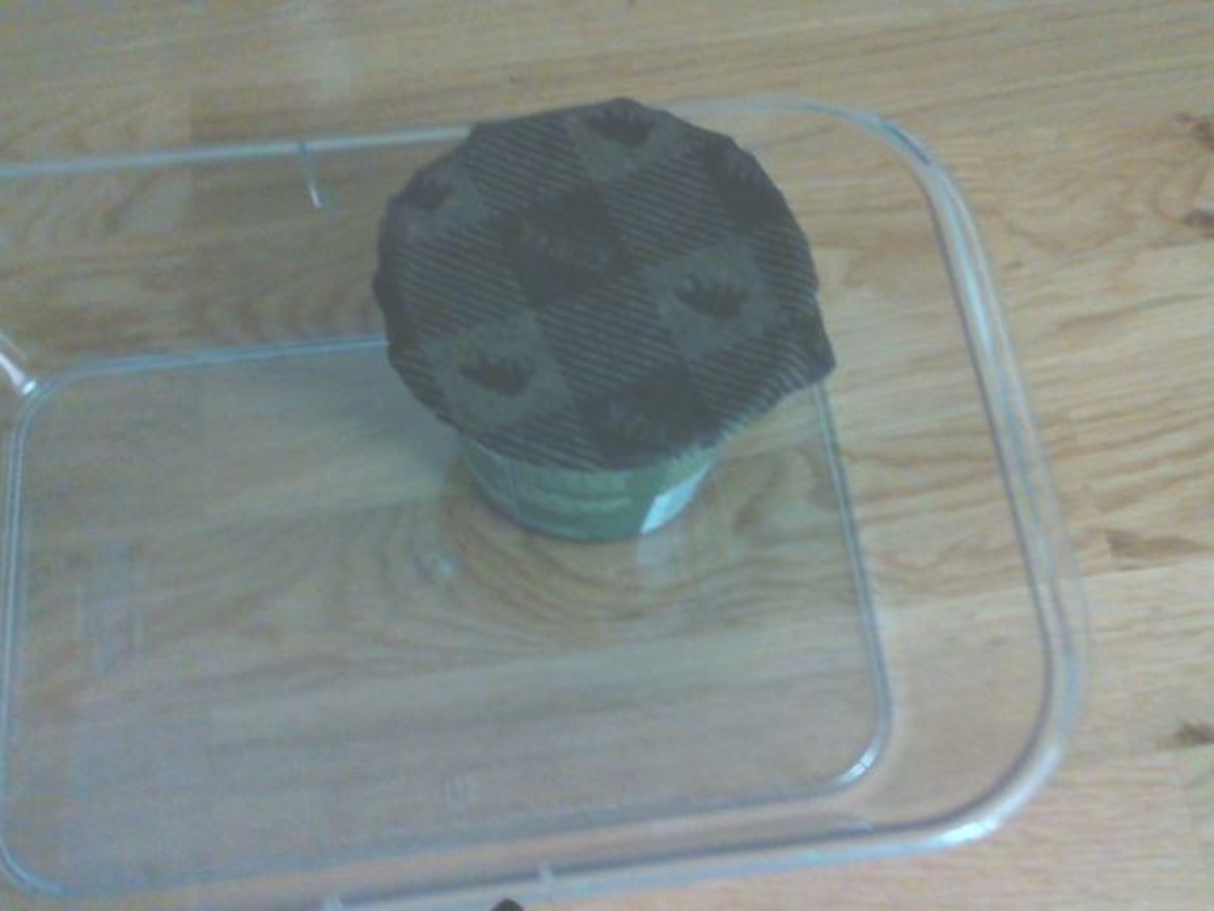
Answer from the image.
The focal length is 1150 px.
Measure the width of the cereal from the image. [centimetres]
Approx. 9.2 centimetres.
Okay, the cereal versus the container: which one's closer to the camera?
The cereal.
